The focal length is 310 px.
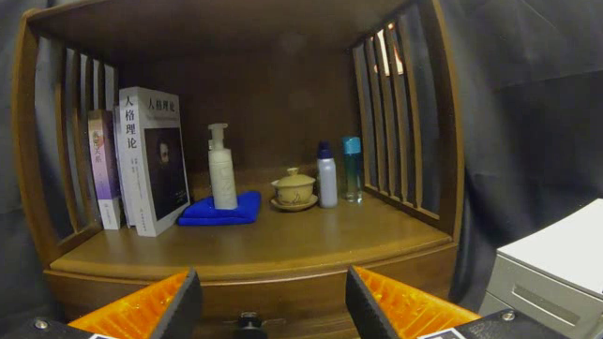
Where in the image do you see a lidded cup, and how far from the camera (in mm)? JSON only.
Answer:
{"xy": [293, 188], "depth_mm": 547}

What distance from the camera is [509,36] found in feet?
2.751

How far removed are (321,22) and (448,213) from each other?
1.288 feet

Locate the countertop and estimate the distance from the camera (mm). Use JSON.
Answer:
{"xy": [260, 249], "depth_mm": 395}

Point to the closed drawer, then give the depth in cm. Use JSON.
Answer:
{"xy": [263, 306], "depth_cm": 31.8}

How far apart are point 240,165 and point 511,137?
95.4cm

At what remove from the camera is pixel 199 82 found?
0.626 meters

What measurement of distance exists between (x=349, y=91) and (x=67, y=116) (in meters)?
0.577

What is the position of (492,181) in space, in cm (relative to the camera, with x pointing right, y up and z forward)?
(73.8, -6.9, 101.7)

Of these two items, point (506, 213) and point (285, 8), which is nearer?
point (285, 8)

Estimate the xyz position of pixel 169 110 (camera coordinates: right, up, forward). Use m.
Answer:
(-0.246, 0.123, 0.526)

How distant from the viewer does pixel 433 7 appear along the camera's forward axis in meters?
0.311

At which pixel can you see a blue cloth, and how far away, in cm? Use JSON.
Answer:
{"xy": [213, 216], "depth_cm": 49.9}

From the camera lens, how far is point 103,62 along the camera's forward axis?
0.492 m

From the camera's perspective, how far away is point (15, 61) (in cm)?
23.1

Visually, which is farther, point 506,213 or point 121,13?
point 506,213

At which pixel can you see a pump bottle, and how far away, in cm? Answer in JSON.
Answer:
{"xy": [221, 169], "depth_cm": 54.5}

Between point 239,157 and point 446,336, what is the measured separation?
0.622 meters

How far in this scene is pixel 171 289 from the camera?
0.128 m

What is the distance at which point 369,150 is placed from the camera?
63.7cm

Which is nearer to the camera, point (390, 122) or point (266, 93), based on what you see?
point (390, 122)

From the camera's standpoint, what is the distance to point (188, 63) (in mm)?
615

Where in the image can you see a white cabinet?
[583, 277]
